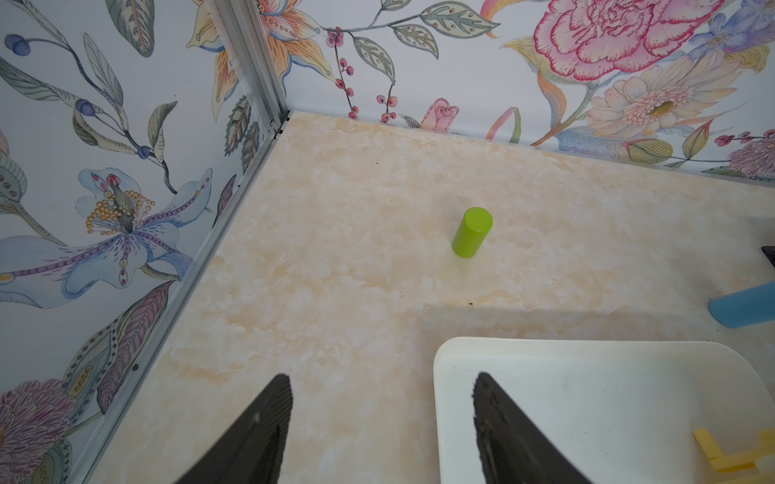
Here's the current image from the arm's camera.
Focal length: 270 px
- Please state the horizontal and vertical adjustment that aligns the gripper's axis with the white tray located at column 617, row 400.
- 21.5 centimetres right / 15.1 centimetres down
- How far apart sideways are the gripper tips and the small green cylinder located at column 474, row 227, and in what direction?
- 9.1 centimetres right
- From the tips of the fingers, how far forward along the approach axis is the small green cylinder located at column 474, row 227?
- approx. 18.4 centimetres
- How far is it, along the gripper's heading, from the fingertips to the white tray located at column 617, row 400?
- approx. 9.6 centimetres
